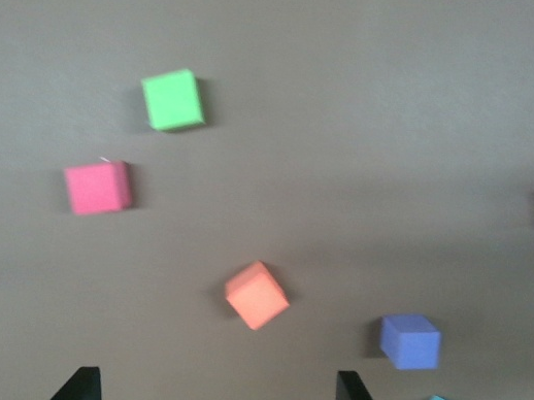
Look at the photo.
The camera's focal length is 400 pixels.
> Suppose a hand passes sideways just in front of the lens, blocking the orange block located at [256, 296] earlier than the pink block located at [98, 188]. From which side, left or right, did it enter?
right
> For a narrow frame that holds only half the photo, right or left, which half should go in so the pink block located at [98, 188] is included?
left
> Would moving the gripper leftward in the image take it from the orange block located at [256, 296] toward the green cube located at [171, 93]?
yes
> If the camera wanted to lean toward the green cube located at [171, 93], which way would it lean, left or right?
left
